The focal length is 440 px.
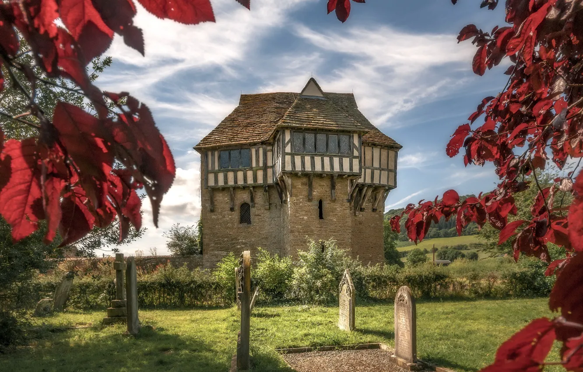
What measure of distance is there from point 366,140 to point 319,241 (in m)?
5.63

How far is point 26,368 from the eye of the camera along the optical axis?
23.4ft

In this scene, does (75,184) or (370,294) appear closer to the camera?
(75,184)

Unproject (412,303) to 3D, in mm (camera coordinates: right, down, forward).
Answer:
(2166, 2103, 7918)

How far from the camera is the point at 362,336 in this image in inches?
384

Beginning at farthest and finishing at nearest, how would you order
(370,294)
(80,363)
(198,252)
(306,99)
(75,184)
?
(198,252) > (306,99) > (370,294) > (80,363) > (75,184)

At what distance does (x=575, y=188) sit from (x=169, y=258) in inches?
956

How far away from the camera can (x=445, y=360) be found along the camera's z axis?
313 inches

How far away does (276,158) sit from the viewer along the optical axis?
20062mm

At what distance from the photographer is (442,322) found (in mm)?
11555

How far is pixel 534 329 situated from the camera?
596 millimetres

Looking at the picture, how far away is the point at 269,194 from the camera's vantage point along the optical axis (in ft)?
70.6

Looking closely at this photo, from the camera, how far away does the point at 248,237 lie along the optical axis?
2186 centimetres

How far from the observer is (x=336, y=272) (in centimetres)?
1566

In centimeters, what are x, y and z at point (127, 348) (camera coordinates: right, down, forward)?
(-320, 316, 859)

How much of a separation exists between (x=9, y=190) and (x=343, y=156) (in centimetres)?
1846

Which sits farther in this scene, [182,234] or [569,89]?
[182,234]

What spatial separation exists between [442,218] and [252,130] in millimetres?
18708

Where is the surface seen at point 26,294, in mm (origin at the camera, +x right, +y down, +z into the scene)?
(-5261, 2163, 8766)

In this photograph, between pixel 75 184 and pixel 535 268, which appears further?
pixel 535 268

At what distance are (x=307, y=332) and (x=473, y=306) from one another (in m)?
7.20

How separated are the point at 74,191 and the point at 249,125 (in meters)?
21.7

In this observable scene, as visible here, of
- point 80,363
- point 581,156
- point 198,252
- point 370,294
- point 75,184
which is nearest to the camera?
point 75,184
